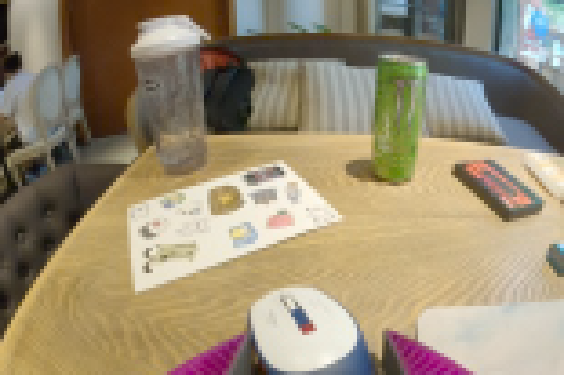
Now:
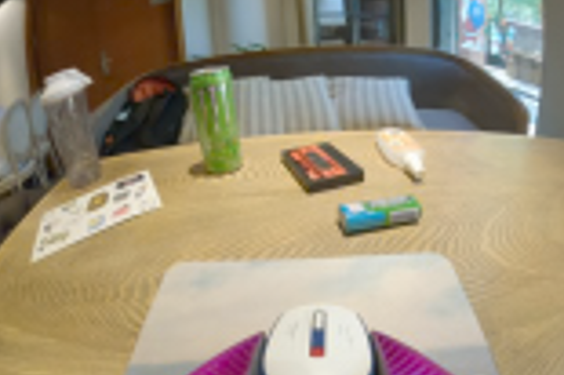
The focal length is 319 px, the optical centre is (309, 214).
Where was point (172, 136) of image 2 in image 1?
[244, 115]
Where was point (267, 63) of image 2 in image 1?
[341, 47]
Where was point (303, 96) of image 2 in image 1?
hidden
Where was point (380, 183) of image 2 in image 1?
[552, 215]
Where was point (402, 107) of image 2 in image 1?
[484, 113]
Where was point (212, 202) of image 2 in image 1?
[410, 221]
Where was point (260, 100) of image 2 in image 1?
[341, 85]
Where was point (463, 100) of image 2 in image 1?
[534, 112]
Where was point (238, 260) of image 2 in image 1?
[487, 303]
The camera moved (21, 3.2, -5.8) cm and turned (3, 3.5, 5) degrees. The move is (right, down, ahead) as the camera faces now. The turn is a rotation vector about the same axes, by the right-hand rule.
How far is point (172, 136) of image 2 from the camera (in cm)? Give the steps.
In image 1: (244, 115)
Lens distortion: too large to triangulate
Depth ≈ 116.8 cm
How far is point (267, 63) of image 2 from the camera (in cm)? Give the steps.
In image 1: (341, 47)
Lens distortion: too large to triangulate
Depth ≈ 137.5 cm
